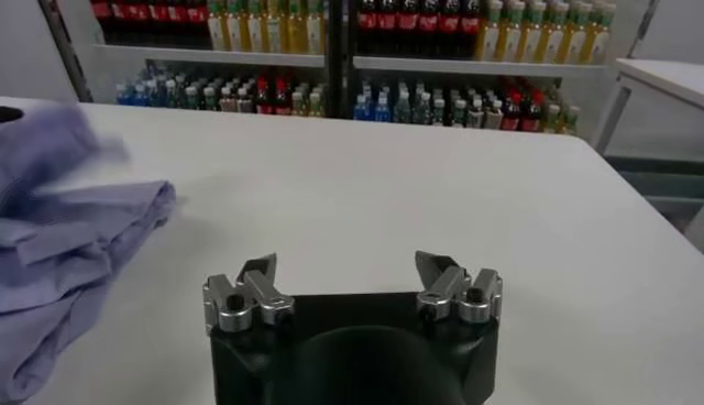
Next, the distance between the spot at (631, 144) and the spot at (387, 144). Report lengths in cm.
Roughly 230.6 centimetres.

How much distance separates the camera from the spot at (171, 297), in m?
It's roughly 0.314 metres from the lens.

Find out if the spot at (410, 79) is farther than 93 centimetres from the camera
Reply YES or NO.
YES

